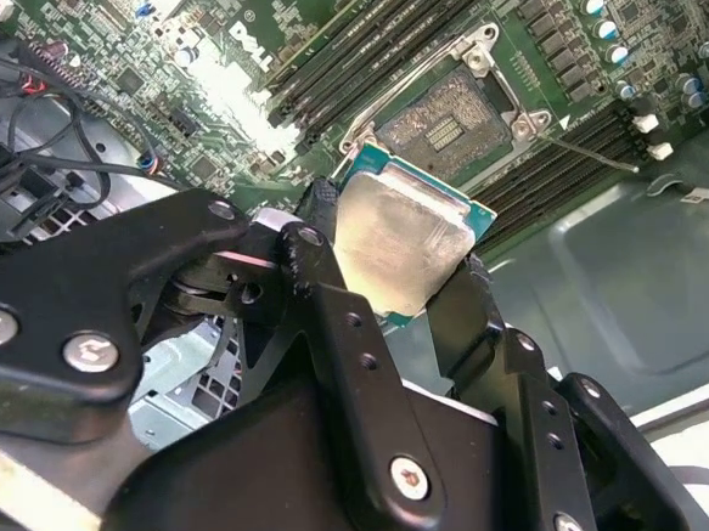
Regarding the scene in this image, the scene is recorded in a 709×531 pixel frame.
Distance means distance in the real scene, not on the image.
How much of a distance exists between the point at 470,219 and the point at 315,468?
9.4cm

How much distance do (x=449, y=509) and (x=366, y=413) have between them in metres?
0.02

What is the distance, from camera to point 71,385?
0.06 meters

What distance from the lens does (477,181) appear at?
28.4 cm

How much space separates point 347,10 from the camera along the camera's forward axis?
0.775ft

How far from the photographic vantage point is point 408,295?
0.15 meters

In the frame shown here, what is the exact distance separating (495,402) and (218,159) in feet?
0.76

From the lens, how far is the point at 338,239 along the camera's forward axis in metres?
0.14

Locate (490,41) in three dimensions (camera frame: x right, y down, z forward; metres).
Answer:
(0.069, -0.113, 0.243)

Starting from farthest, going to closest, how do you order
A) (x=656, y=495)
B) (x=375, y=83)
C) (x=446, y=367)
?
(x=375, y=83), (x=446, y=367), (x=656, y=495)

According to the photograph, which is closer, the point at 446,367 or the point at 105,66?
the point at 446,367

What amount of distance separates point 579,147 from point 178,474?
0.908 feet

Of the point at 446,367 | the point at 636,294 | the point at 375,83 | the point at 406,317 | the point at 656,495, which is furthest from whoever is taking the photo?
the point at 375,83

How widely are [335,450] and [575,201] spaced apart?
0.27 meters

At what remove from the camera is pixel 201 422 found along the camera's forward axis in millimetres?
294

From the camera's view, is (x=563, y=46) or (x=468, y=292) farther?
(x=563, y=46)

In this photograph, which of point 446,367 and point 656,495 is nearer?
point 656,495

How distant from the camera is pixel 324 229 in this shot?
0.416 ft

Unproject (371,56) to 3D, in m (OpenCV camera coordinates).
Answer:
(0.009, -0.107, 0.247)

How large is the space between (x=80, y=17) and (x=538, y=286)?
28.1cm

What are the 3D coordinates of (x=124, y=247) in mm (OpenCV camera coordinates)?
(-38, -3, 80)

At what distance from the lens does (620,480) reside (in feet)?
0.31

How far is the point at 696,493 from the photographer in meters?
0.31
